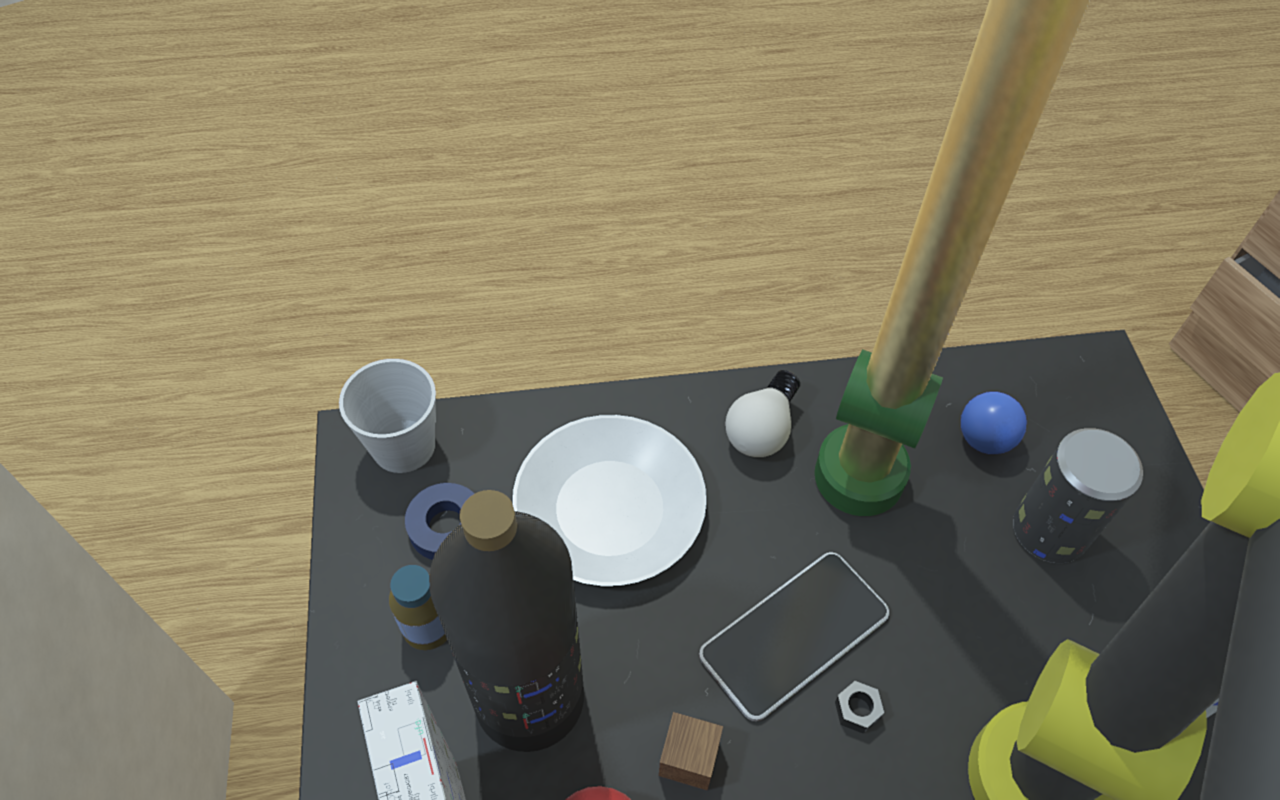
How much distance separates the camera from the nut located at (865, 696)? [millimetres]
825 mm.
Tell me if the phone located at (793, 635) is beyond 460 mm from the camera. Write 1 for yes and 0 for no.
1
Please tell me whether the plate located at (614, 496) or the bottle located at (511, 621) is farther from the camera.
The plate.
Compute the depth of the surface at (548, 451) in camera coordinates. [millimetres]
937 mm.
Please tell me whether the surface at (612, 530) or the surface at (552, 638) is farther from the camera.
The surface at (612, 530).
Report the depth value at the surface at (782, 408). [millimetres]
928 mm.
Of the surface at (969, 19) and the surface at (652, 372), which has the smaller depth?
The surface at (652, 372).
